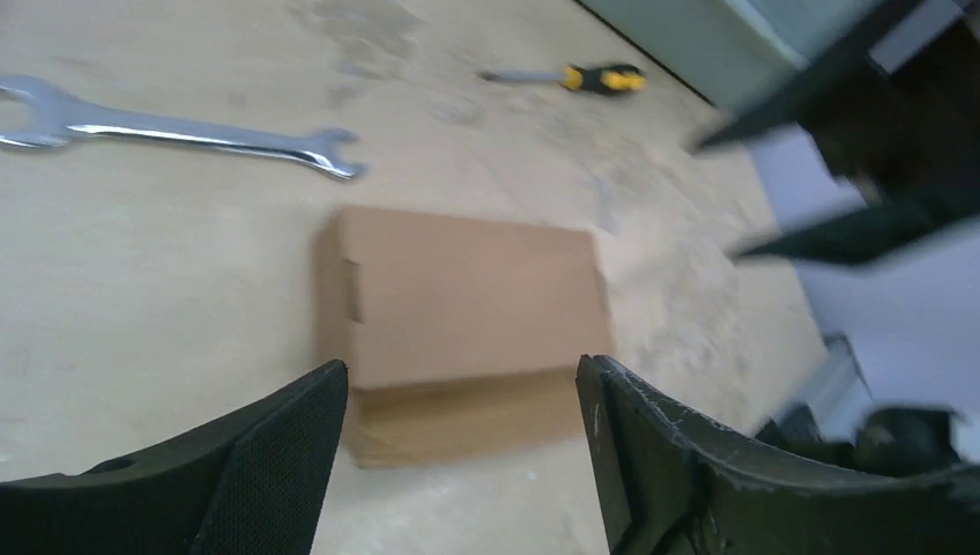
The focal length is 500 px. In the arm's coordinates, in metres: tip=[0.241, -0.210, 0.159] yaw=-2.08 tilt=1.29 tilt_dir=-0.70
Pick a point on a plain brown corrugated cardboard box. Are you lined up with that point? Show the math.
Plain brown corrugated cardboard box: pixel (463, 317)
Going straight down, the gripper lands at: (321, 414)
Offset right in the picture ≈ 0.055 m
Offset up in the picture ≈ 0.050 m
Picture right, in the arm's axes = (cos(yaw), sin(yaw)) = (cos(-2.08), sin(-2.08)) = (-0.487, -0.873)
Picture up, in the arm's axes = (-sin(yaw), cos(yaw)) = (0.873, -0.487)
Move = offset right · picture right + offset up · picture up = 0.055 · (-0.487, -0.873) + 0.050 · (0.873, -0.487) = (0.017, -0.072) m
New position = tip + move = (0.241, -0.210) + (0.017, -0.072) = (0.258, -0.282) m
Length of the move = √(0.017² + (-0.072)²) = 0.074 m
Lined up (within 0.02 m)? 0.074 ≥ 0.02, so no
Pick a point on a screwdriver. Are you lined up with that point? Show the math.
Screwdriver: pixel (614, 80)
Going straight down, the gripper lands at: (321, 414)
Offset right in the picture ≈ 0.222 m
Offset up in the picture ≈ 0.324 m
Picture right, in the arm's axes = (cos(yaw), sin(yaw)) = (cos(-2.08), sin(-2.08)) = (-0.487, -0.873)
Picture up, in the arm's axes = (-sin(yaw), cos(yaw)) = (0.873, -0.487)
Move = offset right · picture right + offset up · picture up = 0.222 · (-0.487, -0.873) + 0.324 · (0.873, -0.487) = (0.175, -0.352) m
New position = tip + move = (0.241, -0.210) + (0.175, -0.352) = (0.416, -0.562) m
Length of the move = √(0.175² + (-0.352)²) = 0.393 m
Lined up (within 0.02 m)? 0.393 ≥ 0.02, so no
